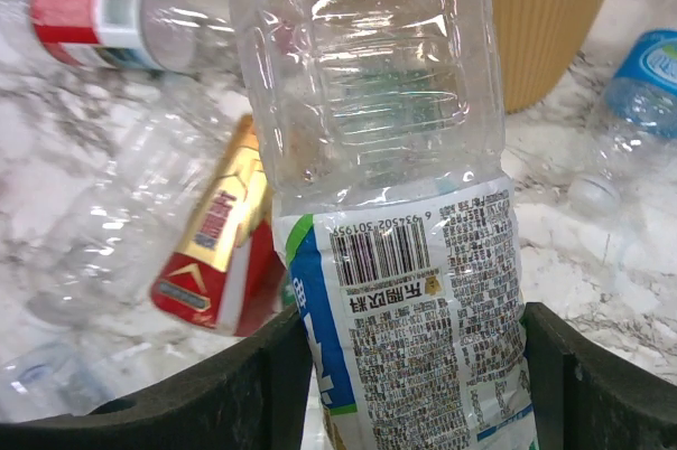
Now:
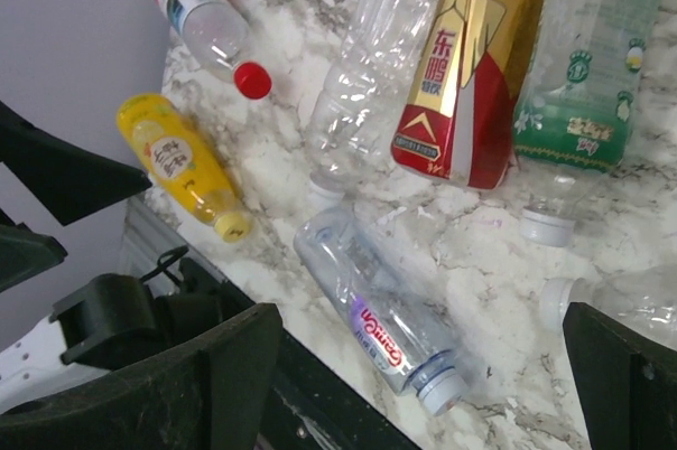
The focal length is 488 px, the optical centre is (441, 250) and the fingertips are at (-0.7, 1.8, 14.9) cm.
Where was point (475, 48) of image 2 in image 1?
[254, 214]
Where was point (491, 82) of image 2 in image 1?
[265, 245]
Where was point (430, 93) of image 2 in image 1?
[204, 246]
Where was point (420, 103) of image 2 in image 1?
[192, 254]
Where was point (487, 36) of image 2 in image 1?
[265, 205]
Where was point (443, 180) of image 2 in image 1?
[206, 328]
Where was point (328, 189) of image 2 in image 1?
[52, 322]
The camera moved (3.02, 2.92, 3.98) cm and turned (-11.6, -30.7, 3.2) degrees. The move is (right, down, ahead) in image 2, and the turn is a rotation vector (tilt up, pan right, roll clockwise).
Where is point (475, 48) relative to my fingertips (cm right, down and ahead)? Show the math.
Match in image 1: (254, 214)
Lens distortion: small
Without the rotation = (254, 214) rotated by (11.6, 30.7, -3.2) degrees = (519, 117)
Parallax in y = 117 - 48 = 69 px
Pixels from centre = 117 - 250 = -133 px
Depth = (focal length × move down - pixels from centre × move ahead) / parallax = (488 × 2.92 - (-133) × 3.98) / 69 = (1424.96 - (-529.34)) / 69 = 1954.3 / 69 = 28.3 cm
Right of the camera = (x - centre x) × depth / focal length = (475 - 441) × 28.3 / 488 = 2.0 cm
Down from the camera = (y - centre y) × depth / focal length = (48 - 250) × 28.3 / 488 = -11.7 cm
Offset = (right, down, depth) - fingertips = (2.0, -11.7, 28.3) - (-0.7, 1.8, 14.9) = (2.7, -13.5, 13.4) cm
Between the fingers? no
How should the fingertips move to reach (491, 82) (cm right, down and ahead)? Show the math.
Match in image 1: (265, 245)
Lens distortion: small
Without the rotation = (265, 245) rotated by (11.6, 30.7, -3.2) degrees = (532, 147)
Parallax in y = 147 - 82 = 65 px
Pixels from centre = 147 - 250 = -103 px
Depth = (focal length × move down - pixels from centre × move ahead) / parallax = (488 × 2.92 - (-103) × 3.98) / 65 = (1424.96 - (-409.94)) / 65 = 1834.9 / 65 = 28.2 cm
Right of the camera = (x - centre x) × depth / focal length = (491 - 441) × 28.2 / 488 = 2.9 cm
Down from the camera = (y - centre y) × depth / focal length = (82 - 250) × 28.2 / 488 = -9.7 cm
Offset = (right, down, depth) - fingertips = (2.9, -9.7, 28.2) - (-0.7, 1.8, 14.9) = (3.6, -11.5, 13.3) cm
Between the fingers? no
